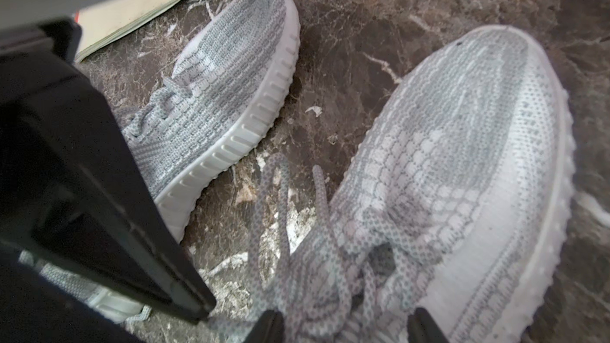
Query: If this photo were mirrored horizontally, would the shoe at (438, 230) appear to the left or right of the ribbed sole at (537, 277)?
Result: Right.
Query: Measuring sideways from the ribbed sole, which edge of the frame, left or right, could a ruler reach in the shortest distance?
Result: Right.
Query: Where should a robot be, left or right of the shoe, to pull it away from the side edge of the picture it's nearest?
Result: Left.
